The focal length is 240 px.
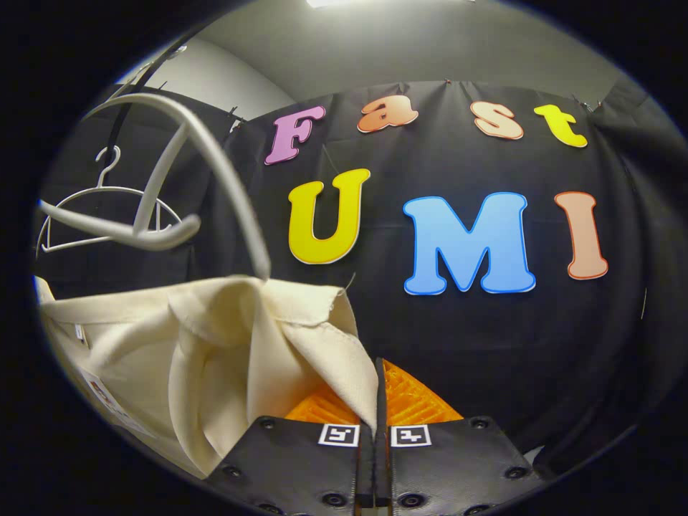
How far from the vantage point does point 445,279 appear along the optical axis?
1.714 ft

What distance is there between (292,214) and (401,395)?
0.721 metres

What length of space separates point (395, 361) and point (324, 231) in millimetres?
465

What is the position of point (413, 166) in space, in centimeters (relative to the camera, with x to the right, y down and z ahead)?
(19.4, -30.7, 60.3)

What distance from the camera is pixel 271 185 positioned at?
31.50 inches

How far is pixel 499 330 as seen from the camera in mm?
449

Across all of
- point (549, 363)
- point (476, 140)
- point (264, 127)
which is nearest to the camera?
point (549, 363)

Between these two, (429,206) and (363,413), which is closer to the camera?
(363,413)

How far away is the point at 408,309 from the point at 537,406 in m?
0.562

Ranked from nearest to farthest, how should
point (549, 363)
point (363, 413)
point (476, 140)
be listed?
point (363, 413) → point (549, 363) → point (476, 140)

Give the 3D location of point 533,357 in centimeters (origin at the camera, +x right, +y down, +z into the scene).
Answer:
(48.8, 30.2, 39.4)

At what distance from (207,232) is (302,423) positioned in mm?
997

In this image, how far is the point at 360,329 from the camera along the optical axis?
0.585 metres

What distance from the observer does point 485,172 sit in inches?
20.19

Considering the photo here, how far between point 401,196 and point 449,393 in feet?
2.080

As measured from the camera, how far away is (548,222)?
422 millimetres

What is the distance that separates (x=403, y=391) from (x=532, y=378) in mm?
627

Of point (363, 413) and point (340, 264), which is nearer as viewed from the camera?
point (363, 413)

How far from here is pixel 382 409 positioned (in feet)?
0.263

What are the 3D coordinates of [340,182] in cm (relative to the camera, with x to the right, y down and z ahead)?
(-1.8, -27.0, 69.0)

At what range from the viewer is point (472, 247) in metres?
0.505

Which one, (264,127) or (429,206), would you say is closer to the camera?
(429,206)

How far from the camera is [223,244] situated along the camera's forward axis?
31.82 inches
